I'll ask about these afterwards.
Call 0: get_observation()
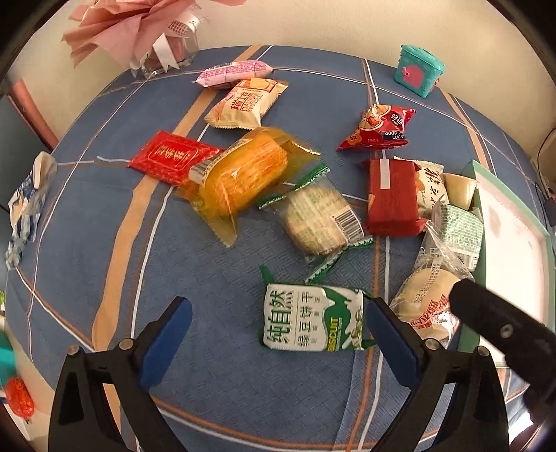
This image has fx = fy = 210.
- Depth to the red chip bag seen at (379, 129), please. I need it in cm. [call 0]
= 15.6
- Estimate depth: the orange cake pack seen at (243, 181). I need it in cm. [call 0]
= 13.9
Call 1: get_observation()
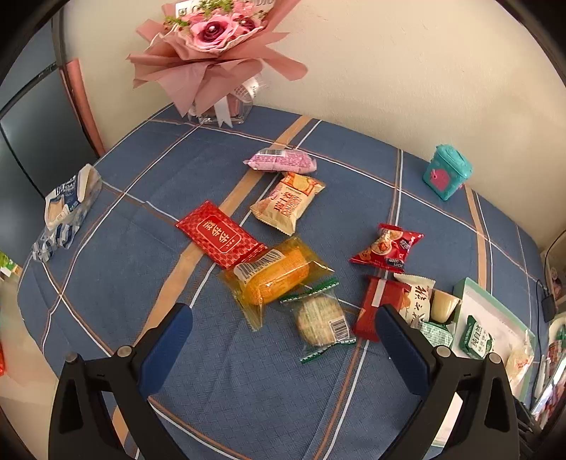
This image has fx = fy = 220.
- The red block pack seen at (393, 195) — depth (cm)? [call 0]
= 14.5
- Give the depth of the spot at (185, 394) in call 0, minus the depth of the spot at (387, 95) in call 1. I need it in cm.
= -24.0
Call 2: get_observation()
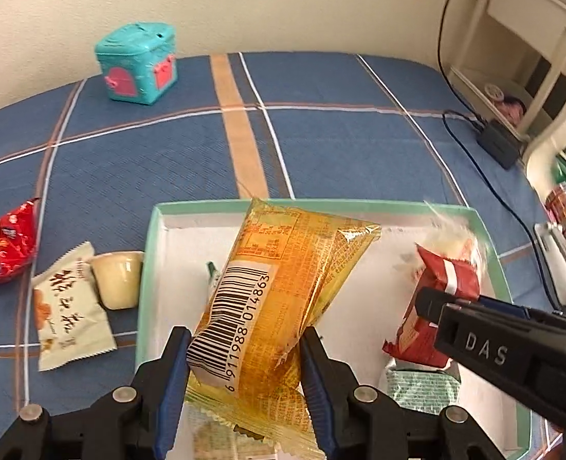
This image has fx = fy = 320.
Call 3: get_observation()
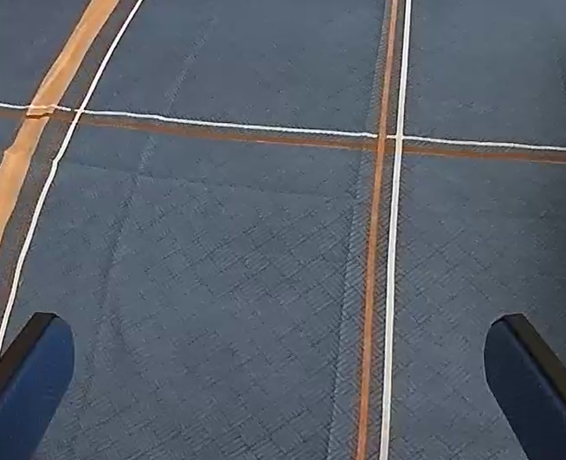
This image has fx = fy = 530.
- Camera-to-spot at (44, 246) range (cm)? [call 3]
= 27.6
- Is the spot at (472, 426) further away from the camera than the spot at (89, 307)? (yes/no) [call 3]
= no
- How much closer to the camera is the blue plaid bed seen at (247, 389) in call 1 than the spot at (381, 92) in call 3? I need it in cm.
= 11.3
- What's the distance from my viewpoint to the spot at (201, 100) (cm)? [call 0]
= 23.2
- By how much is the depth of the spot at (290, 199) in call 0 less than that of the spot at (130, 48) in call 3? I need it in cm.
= 18.7
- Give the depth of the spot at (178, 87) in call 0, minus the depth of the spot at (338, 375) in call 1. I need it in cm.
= 6.2
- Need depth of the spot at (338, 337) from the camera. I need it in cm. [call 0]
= 11.4
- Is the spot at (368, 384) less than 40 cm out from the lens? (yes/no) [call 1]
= yes
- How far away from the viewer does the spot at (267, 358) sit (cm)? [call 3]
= 23.5
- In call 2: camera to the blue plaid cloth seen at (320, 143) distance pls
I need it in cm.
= 31.6
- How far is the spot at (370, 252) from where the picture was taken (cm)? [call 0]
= 15.8
